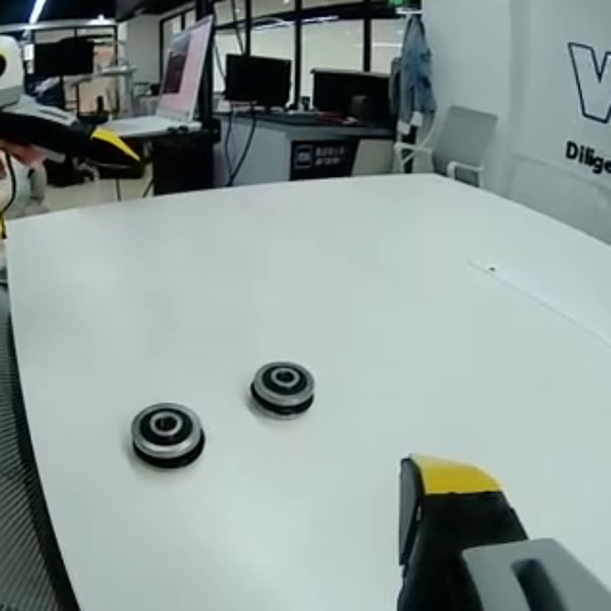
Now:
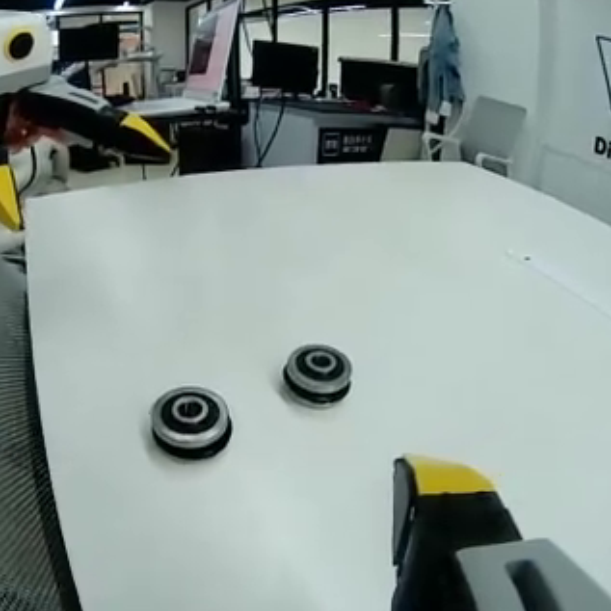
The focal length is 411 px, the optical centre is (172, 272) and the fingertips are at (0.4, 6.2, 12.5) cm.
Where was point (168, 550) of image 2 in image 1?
[151, 550]
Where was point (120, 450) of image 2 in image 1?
[103, 461]
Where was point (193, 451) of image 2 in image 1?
[169, 460]
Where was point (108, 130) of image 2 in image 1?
[81, 142]
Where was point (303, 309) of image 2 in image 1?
[270, 327]
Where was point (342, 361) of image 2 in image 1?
[304, 376]
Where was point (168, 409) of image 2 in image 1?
[146, 424]
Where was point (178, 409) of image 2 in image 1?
[155, 423]
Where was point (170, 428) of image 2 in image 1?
[148, 441]
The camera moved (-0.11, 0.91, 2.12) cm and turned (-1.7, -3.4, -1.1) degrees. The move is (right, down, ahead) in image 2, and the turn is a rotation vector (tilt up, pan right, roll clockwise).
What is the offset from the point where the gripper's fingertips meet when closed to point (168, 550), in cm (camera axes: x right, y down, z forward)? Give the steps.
Match in image 1: (151, 550)
Lens distortion: too large to triangulate
Depth ≈ 15.5 cm
Right of the camera ≈ -0.2 cm
Down from the camera ≈ 12.6 cm
From the fingertips = (right, down, depth) - fingertips = (-0.2, 12.6, 15.5) - (0.4, 6.2, 12.5) = (-0.6, 6.4, 3.0) cm
Between the fingers? no
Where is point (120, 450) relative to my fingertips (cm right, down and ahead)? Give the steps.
Match in image 1: (103, 461)
Lens distortion: too large to triangulate
Depth ≈ 21.1 cm
Right of the camera ≈ -2.9 cm
Down from the camera ≈ 9.9 cm
From the fingertips = (right, down, depth) - fingertips = (-2.9, 9.9, 21.1) - (0.4, 6.2, 12.5) = (-3.3, 3.7, 8.6) cm
Between the fingers? no
